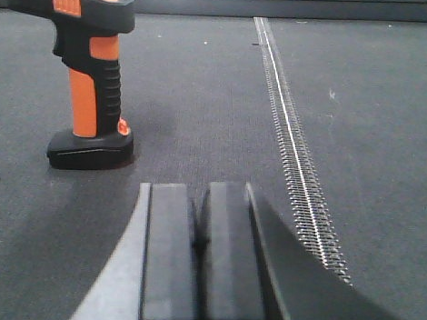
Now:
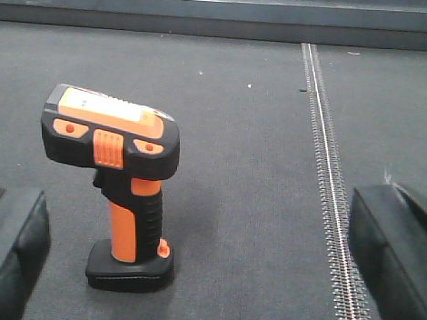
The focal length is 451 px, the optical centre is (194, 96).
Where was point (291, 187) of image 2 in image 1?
[244, 102]
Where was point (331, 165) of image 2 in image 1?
[281, 87]
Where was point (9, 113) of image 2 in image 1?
out of view
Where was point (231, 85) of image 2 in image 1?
[188, 43]
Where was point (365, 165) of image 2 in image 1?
[312, 87]
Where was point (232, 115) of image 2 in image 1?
[189, 61]
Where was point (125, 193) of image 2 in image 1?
[84, 55]
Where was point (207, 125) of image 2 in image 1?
[165, 67]
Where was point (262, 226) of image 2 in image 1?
[217, 126]
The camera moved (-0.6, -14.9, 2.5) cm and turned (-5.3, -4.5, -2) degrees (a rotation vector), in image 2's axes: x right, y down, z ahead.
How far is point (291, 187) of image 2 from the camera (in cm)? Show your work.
Match in image 1: (244, 102)
Lens distortion: small
With the camera's turn undone = (244, 102) rotated by (5.3, 4.5, 2) degrees = (281, 62)
Shift in y = 62 - 187 = -125 px
Pixels from centre = 62 - 96 = -34 px
Depth = (focal length * move down - pixels from centre * move ahead) / shift = (451 * (-14.9) - (-34) * 2.5) / (-125) = (-6719.9 - (-85)) / (-125) = -6634.9 / (-125) = 53.1 cm
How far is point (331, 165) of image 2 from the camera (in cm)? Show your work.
Match in image 1: (281, 87)
Lens distortion: small
With the camera's turn undone = (281, 87) rotated by (5.3, 4.5, 2) degrees = (320, 48)
Shift in y = 48 - 165 = -117 px
Pixels from centre = 48 - 96 = -48 px
Depth = (focal length * move down - pixels from centre * move ahead) / shift = (451 * (-14.9) - (-48) * 2.5) / (-117) = (-6719.9 - (-120)) / (-117) = -6599.9 / (-117) = 56.4 cm
